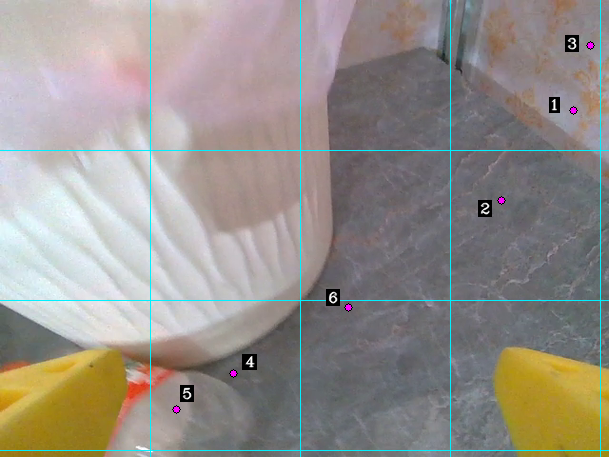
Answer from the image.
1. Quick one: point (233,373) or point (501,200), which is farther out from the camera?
point (501,200)
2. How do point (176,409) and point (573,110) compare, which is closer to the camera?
I'd say point (176,409).
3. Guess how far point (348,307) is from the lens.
0.24 m, roughly.
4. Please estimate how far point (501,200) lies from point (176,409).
Around 0.26 m.
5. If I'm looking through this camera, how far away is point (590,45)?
Its depth is about 0.30 m.
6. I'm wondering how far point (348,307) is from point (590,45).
My estimate is 0.29 m.
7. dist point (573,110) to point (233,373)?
Roughly 0.36 m.
